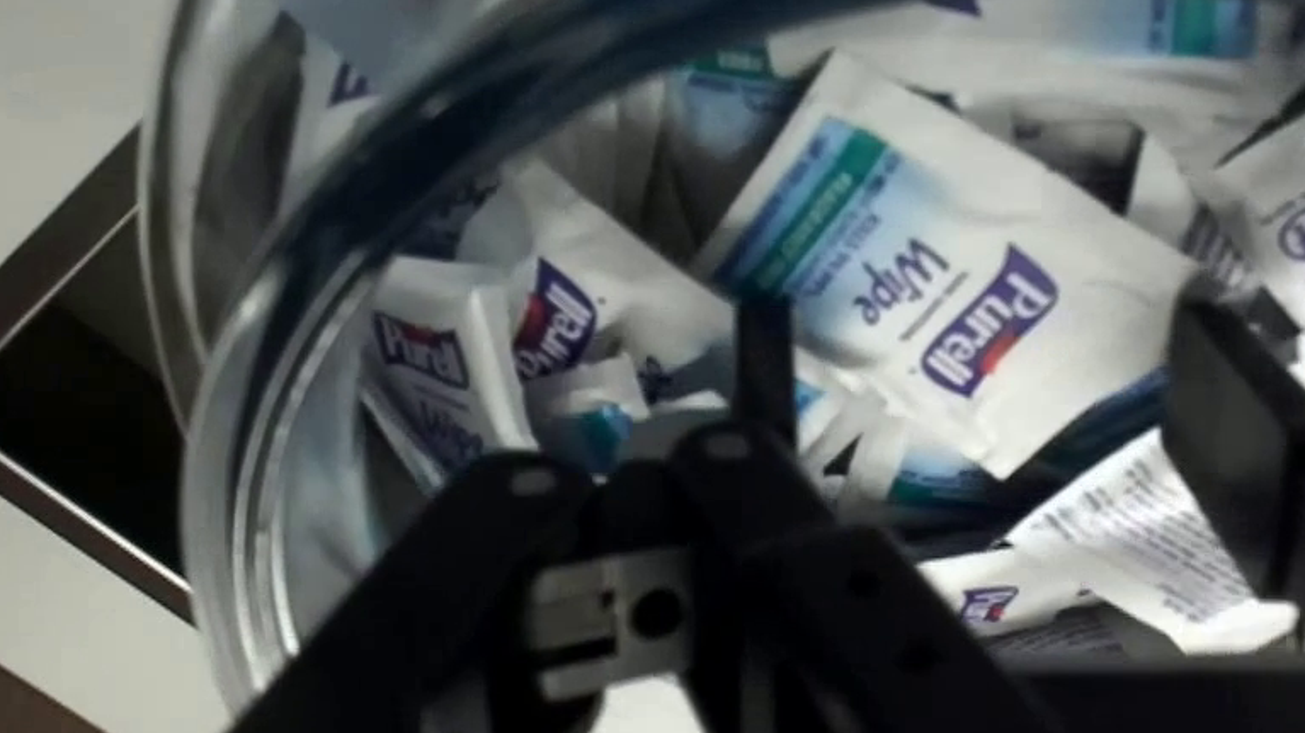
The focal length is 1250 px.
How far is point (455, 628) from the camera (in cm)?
9.6
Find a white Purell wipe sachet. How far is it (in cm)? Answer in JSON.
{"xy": [980, 289], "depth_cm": 16.2}
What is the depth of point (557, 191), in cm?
16.2
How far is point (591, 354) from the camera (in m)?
0.17
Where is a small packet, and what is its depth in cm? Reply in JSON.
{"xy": [436, 354], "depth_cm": 16.1}
